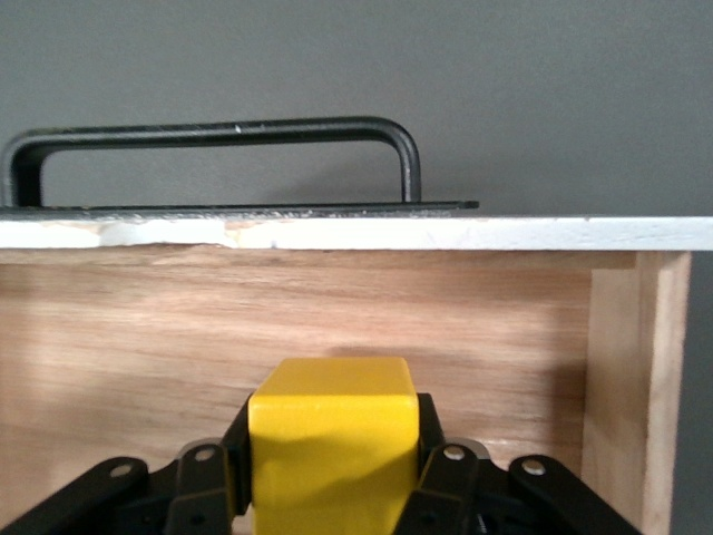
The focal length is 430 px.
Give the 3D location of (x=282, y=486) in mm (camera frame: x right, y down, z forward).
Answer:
(-22, 62, 122)

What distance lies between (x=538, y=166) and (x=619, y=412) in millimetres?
180

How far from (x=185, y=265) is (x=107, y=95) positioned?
0.649ft

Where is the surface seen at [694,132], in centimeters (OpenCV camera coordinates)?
(21.4, -8.7, 27.2)

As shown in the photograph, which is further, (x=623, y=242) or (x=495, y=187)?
(x=495, y=187)

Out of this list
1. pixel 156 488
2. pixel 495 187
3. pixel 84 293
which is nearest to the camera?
pixel 156 488

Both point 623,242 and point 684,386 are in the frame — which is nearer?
point 623,242

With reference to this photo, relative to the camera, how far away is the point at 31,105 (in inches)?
12.50

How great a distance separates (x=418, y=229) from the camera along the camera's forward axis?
11.9 centimetres

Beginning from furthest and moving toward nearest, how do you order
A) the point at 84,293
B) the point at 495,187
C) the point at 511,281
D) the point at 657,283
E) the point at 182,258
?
the point at 495,187 > the point at 84,293 > the point at 511,281 > the point at 182,258 > the point at 657,283

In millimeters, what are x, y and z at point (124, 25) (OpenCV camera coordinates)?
(-165, -172, 300)

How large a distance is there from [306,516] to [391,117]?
0.802 ft

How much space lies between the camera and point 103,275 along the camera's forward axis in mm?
202

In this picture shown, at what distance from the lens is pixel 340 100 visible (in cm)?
29.3

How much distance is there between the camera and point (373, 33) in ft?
0.929

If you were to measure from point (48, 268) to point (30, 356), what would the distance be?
1.82 inches

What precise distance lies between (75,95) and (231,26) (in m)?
0.128

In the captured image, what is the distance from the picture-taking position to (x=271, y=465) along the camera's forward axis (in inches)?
4.78

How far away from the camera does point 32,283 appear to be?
0.206m

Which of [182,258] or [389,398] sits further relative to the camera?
[182,258]

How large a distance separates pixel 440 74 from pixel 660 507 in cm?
25.5

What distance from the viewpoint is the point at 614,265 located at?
155 mm

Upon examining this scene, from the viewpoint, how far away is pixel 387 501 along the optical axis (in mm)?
124
